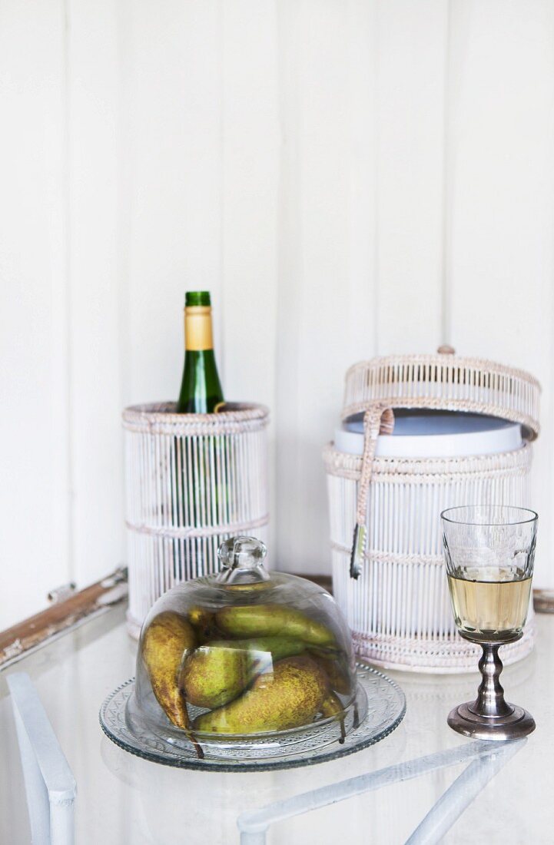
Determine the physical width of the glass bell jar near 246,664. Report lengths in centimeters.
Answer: 16.3 centimeters
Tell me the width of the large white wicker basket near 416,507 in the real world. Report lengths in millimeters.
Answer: 166 millimeters
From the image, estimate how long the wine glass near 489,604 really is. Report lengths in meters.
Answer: 0.178 meters
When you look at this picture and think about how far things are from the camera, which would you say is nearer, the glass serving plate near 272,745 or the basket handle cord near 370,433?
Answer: the glass serving plate
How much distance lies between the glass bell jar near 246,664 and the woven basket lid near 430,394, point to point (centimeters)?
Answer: 30.0 centimeters
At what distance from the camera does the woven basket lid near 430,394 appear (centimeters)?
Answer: 122.3 centimeters
